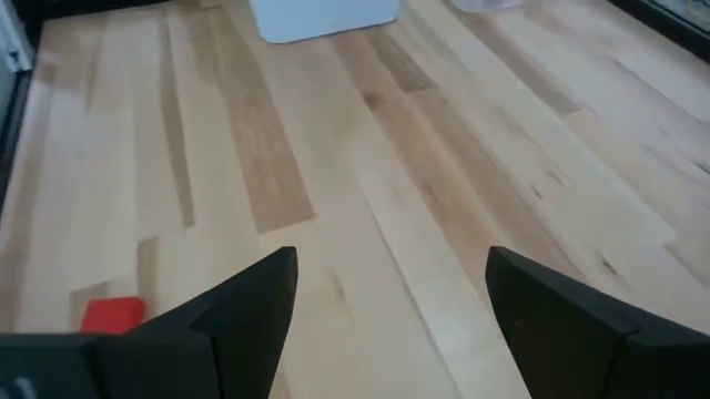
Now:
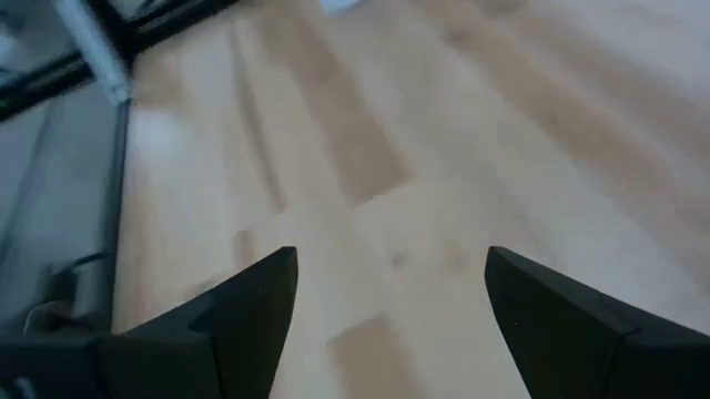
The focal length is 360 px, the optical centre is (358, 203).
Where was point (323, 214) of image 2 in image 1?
[229, 236]
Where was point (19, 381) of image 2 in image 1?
on the gripper
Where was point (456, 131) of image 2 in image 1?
[358, 183]
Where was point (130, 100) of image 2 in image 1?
[32, 71]
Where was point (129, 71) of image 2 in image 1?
[31, 37]
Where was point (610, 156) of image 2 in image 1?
[464, 228]
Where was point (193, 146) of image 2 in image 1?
[103, 141]
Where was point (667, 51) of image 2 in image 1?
[515, 155]
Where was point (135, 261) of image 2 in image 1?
[13, 253]
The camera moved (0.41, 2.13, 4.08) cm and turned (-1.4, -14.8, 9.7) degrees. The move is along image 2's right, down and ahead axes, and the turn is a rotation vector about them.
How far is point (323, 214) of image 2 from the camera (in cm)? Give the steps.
Match in image 1: (229, 236)
Lens distortion: small
Corrected for the turn = (229, 236) rotated by (1.4, 14.8, -9.7) degrees = (333, 238)
Disparity in y = 238 - 214 = 24 px
Pixels from centre = 238 - 203 = 35 px
Depth = (focal length * move down - pixels from centre * move ahead) / disparity = (360 * 2.13 - 35 * 4.08) / 24 = (766.8 - 142.8) / 24 = 624 / 24 = 26.0 cm
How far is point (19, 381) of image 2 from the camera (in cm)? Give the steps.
Match in image 1: it moves with the camera, so can't triangulate
Depth by eye: about 3.6 cm
